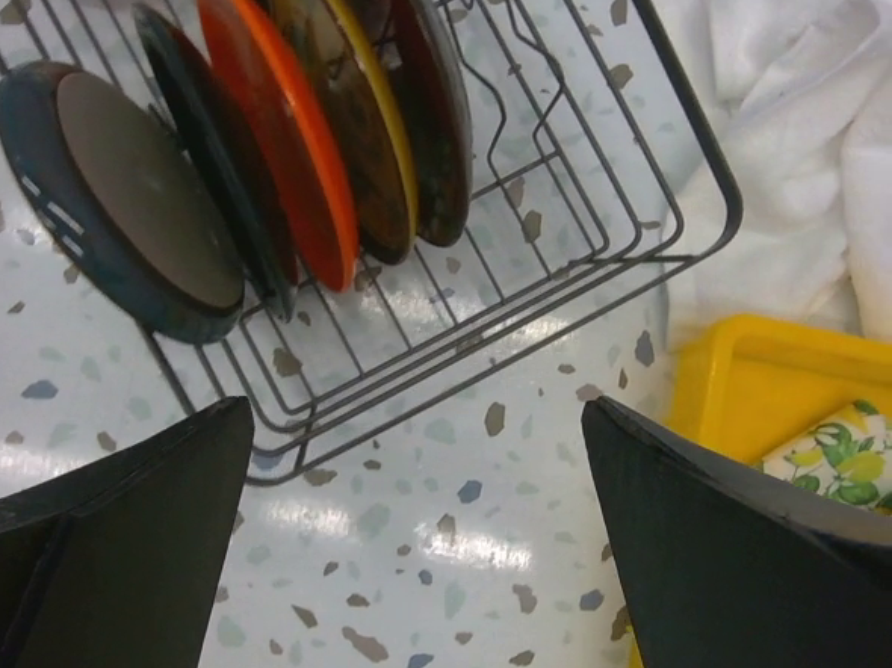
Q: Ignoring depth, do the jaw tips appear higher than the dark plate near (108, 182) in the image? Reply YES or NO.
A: NO.
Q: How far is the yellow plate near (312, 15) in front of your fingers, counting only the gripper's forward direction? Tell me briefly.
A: About 154 mm along the axis.
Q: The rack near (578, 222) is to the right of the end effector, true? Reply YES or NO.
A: YES
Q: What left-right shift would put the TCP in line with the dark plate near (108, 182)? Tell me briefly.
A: 119 mm to the left, approximately.
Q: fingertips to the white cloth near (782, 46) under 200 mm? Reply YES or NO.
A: NO
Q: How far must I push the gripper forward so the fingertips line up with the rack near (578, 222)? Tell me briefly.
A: Something like 207 mm.
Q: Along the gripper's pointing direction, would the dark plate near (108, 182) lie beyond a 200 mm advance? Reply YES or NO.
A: NO
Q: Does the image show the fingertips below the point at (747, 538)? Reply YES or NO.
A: NO.
